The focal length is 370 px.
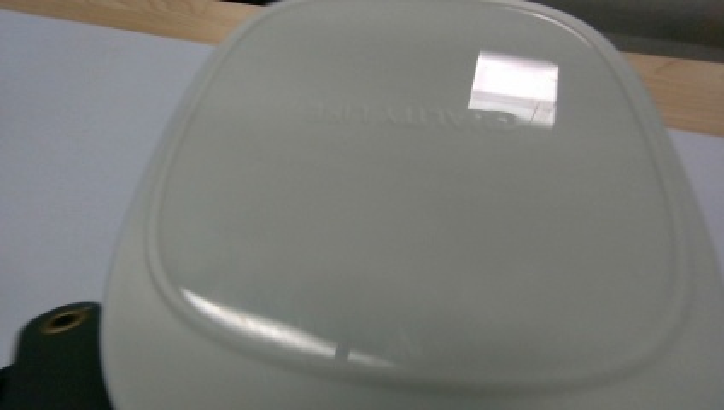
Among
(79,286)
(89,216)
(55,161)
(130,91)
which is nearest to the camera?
(79,286)

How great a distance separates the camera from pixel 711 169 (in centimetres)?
18.4

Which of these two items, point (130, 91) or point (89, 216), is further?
point (130, 91)

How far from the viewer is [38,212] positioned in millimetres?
189

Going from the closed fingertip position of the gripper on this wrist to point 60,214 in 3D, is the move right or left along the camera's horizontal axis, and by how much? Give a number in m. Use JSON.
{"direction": "left", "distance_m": 0.163}

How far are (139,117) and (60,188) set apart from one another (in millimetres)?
59

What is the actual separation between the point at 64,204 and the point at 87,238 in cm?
2.9

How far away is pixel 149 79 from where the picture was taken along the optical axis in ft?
0.801

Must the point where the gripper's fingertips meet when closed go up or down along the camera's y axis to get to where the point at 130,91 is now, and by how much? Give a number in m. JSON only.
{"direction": "up", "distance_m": 0.080}

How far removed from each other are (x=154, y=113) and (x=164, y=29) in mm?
132

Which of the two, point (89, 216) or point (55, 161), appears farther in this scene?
point (55, 161)

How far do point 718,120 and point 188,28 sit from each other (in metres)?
0.374

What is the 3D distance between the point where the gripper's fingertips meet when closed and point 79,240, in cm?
16.2

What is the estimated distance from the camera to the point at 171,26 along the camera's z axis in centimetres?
31.4

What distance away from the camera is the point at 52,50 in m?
0.265

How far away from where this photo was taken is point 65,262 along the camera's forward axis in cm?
17.4

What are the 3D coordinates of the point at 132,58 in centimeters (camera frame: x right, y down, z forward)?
(-16.0, -10.2, 25.7)

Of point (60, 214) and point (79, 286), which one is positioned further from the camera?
point (60, 214)

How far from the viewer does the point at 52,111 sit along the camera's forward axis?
0.230m

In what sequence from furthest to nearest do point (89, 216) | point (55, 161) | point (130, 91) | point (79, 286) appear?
point (130, 91)
point (55, 161)
point (89, 216)
point (79, 286)

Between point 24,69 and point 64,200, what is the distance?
5.24 inches

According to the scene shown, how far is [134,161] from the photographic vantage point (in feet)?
0.677

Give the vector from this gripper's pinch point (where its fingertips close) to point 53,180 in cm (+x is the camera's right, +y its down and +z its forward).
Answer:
(-17.6, -2.0, 8.8)

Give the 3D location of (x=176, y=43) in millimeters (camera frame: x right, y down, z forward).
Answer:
(-133, -116, 265)

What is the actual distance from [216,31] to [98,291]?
231 mm

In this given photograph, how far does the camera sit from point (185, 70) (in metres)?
0.248

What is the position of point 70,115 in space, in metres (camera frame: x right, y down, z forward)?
(-0.180, -0.055, 0.228)
